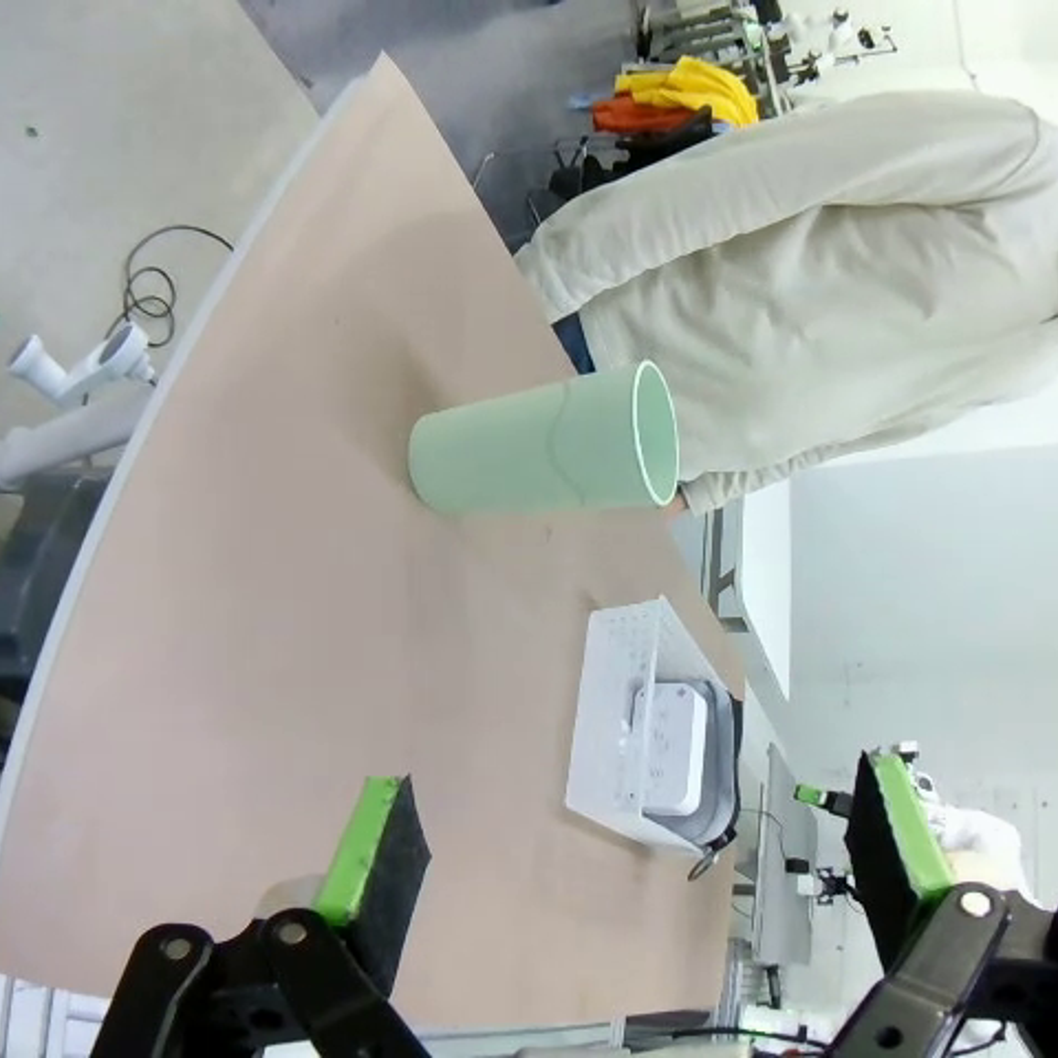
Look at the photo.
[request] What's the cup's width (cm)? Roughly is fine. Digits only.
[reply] 7
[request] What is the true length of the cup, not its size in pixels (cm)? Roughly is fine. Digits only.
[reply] 17
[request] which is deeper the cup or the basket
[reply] basket
